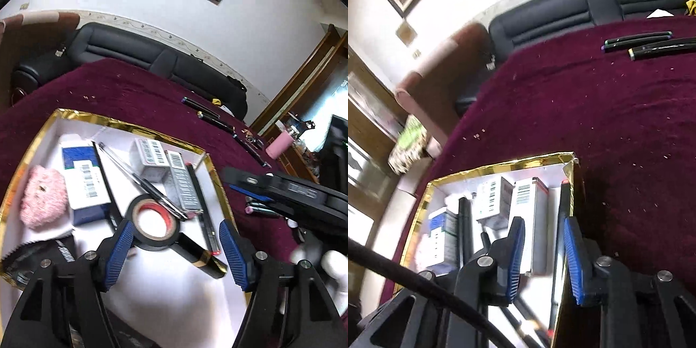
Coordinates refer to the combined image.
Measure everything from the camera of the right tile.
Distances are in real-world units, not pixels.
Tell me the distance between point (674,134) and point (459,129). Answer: It comes to 39.9 centimetres.
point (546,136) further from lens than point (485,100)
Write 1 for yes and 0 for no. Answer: 0
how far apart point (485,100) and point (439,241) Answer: 33.7 centimetres or so.
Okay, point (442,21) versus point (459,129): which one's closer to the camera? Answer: That's point (459,129).
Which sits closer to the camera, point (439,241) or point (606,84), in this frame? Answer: Point (439,241) is closest.
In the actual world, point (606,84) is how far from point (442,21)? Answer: My estimate is 201.5 centimetres.
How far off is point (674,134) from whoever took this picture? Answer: Estimated at 16.6 centimetres.
